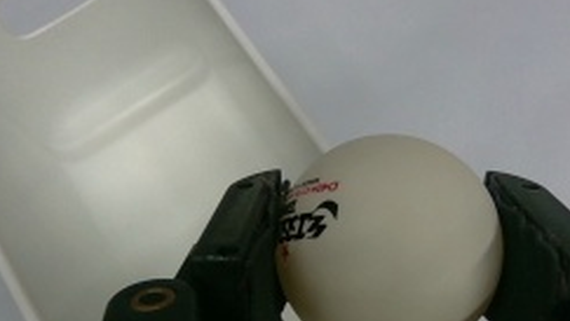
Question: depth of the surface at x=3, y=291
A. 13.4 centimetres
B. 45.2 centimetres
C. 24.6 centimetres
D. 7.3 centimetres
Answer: C.

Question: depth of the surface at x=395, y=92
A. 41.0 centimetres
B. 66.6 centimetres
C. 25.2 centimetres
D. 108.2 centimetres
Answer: C.

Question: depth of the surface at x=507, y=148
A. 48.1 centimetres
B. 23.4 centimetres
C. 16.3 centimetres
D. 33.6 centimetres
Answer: B.

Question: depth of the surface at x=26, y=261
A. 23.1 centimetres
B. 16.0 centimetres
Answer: B.

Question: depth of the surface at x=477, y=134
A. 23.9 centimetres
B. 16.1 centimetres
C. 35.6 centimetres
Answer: A.

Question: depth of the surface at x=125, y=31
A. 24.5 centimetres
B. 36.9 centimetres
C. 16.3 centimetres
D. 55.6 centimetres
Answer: A.

